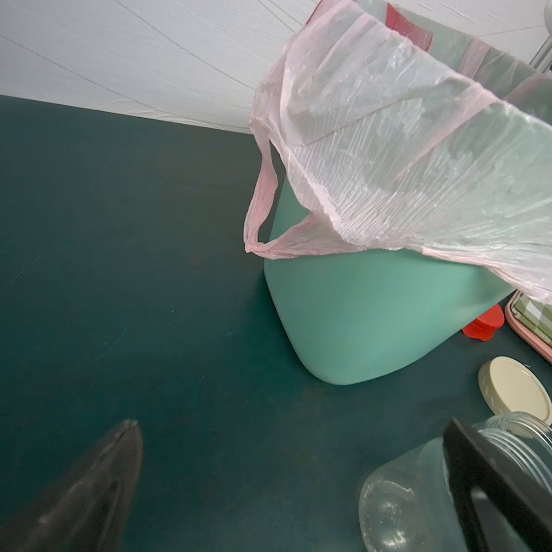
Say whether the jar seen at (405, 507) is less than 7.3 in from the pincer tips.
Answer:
no
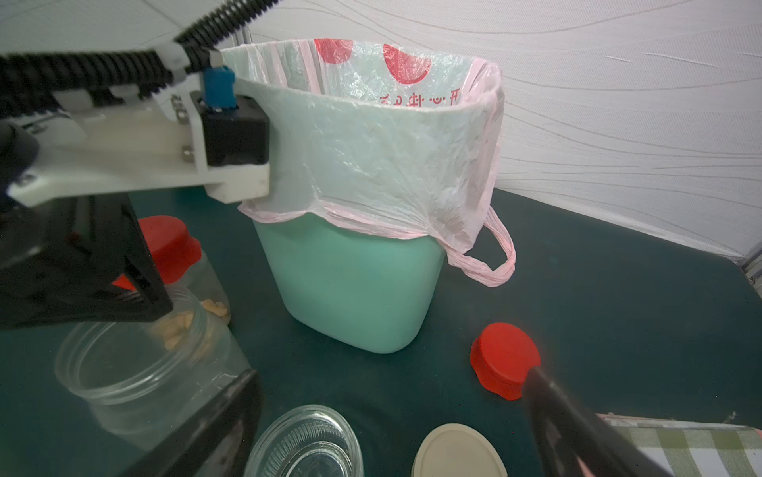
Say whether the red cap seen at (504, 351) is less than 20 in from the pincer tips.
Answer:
yes
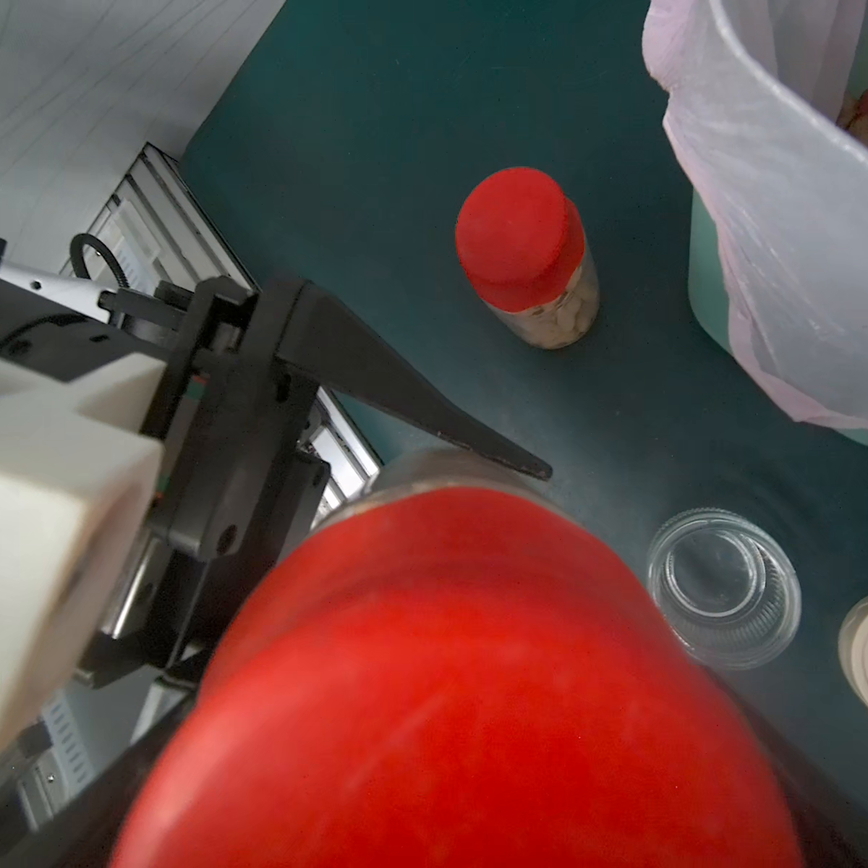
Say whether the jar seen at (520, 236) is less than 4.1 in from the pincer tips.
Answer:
no
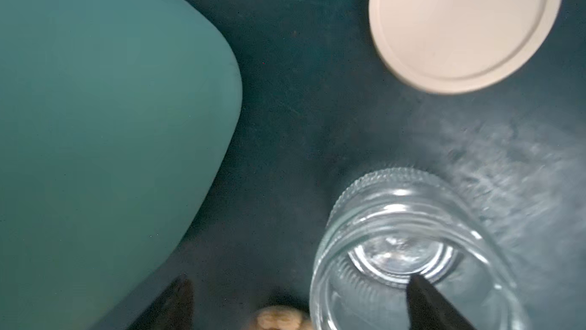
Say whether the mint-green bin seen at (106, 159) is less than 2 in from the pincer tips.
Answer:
no
